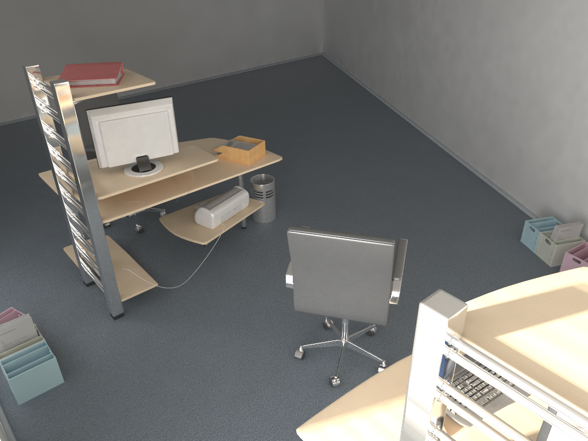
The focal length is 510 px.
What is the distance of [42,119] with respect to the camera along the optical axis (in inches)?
119

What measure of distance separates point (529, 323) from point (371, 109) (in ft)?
20.0

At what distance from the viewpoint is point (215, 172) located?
358cm

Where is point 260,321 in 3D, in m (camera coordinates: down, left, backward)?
(0.66, 0.22, -3.33)

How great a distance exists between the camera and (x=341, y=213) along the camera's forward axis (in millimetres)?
4527

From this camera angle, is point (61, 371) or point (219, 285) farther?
point (219, 285)

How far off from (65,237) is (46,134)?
1403 mm

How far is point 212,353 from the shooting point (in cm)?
309

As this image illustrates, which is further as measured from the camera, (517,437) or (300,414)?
(300,414)

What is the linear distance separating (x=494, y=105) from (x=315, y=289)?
3158 mm

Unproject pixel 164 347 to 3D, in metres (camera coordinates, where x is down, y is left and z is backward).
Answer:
(0.78, 0.80, -3.14)

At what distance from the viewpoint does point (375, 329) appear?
318 centimetres

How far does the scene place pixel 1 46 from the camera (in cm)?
629

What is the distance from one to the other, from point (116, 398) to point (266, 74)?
22.0 feet

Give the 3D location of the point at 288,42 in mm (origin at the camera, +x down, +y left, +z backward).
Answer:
(-3197, 98, -9161)

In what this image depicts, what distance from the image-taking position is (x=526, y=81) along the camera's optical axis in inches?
169

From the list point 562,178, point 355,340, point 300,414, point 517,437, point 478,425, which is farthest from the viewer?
point 562,178

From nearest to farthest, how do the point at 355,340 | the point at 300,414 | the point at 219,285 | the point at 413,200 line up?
the point at 300,414
the point at 355,340
the point at 219,285
the point at 413,200

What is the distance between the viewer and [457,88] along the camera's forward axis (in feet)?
17.5

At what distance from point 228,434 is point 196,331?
32.1 inches

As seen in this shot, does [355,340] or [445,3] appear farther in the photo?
[445,3]

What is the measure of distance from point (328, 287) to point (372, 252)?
1.21ft

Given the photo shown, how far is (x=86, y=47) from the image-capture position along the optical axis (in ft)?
22.8
